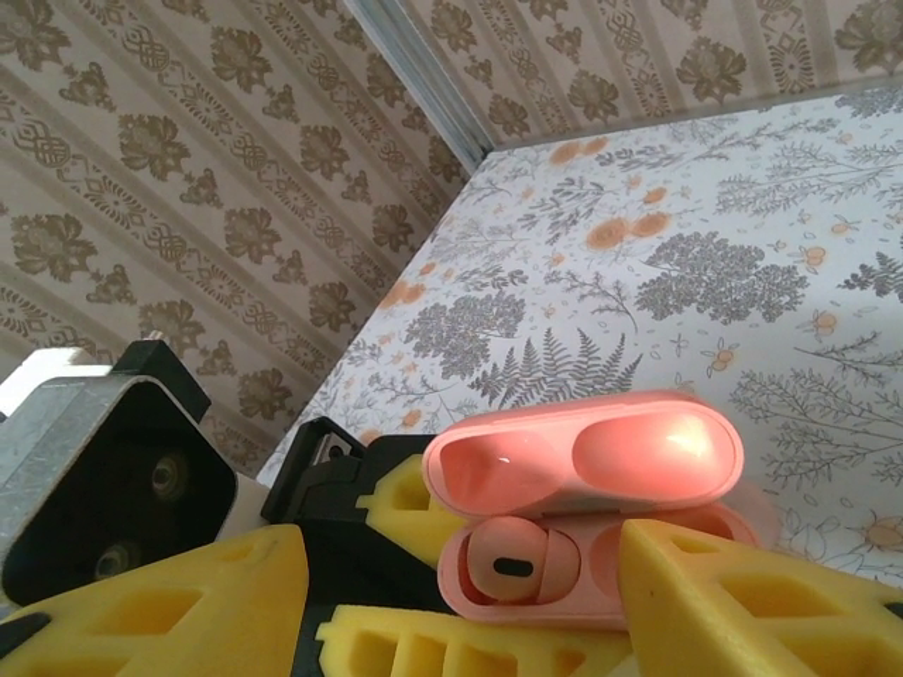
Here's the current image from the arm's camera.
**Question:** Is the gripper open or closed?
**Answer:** The gripper is open, as its yellow fingers are visibly apart.

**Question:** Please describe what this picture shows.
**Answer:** The picture shows an open pink earbud case with one earbud visible inside, positioned near the yellow fingers of a gripper above a white surface with a botanical print, with patterned wallpaper in the background.

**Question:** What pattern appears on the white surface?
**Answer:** The white surface is decorated with grey ferns and branching plants, along with small orange botanical motifs.

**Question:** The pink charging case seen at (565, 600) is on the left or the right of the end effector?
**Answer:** right

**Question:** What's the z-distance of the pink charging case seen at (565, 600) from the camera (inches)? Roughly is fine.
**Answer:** 4

